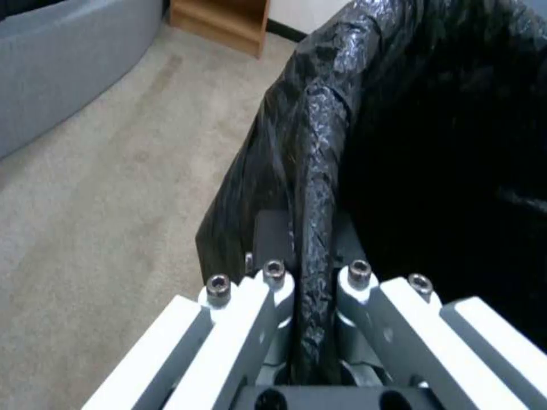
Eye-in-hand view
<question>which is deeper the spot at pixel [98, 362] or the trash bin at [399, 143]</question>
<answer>spot at pixel [98, 362]</answer>
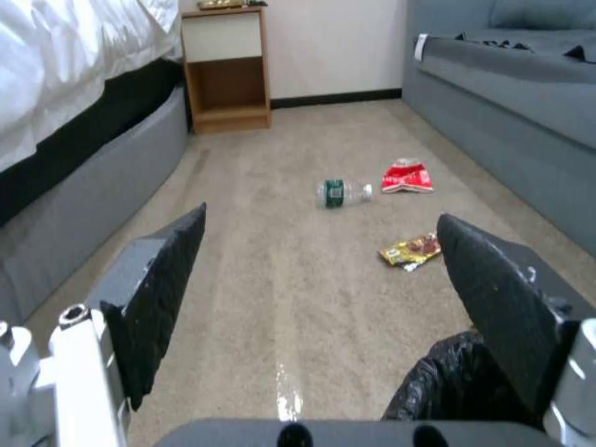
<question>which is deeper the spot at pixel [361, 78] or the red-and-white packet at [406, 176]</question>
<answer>spot at pixel [361, 78]</answer>
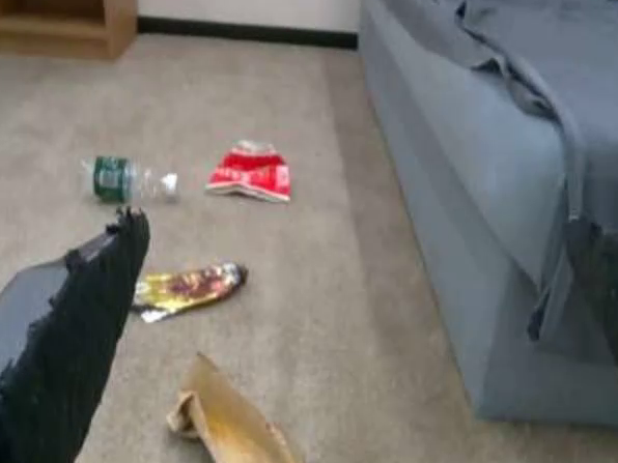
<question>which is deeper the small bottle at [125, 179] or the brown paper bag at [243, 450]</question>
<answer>small bottle</answer>
